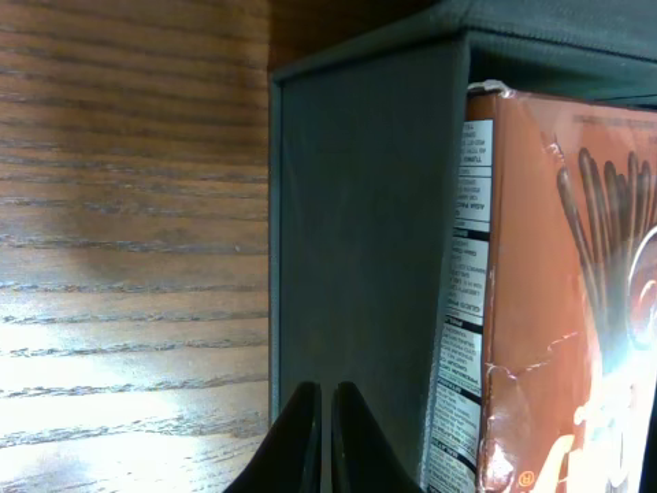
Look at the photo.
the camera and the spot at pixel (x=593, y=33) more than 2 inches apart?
Yes
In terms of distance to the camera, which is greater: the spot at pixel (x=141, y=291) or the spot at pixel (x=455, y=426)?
The spot at pixel (x=141, y=291)
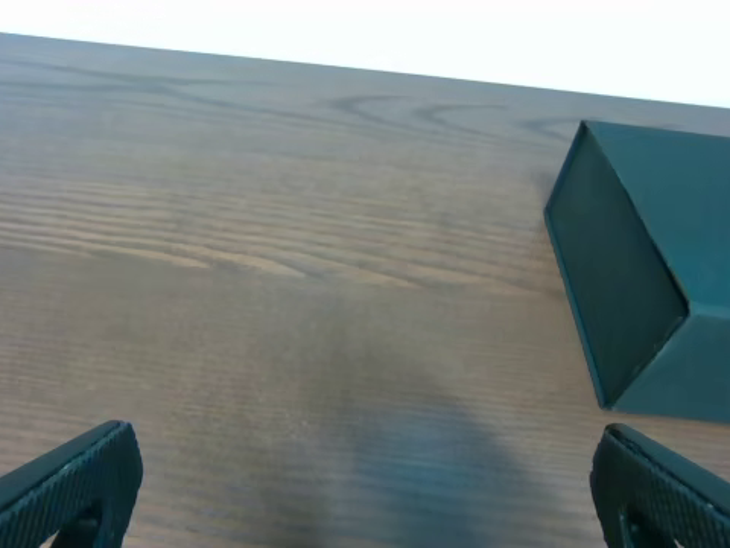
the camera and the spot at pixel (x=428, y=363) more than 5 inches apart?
Yes
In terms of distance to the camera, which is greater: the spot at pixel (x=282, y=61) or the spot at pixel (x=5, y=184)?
The spot at pixel (x=282, y=61)
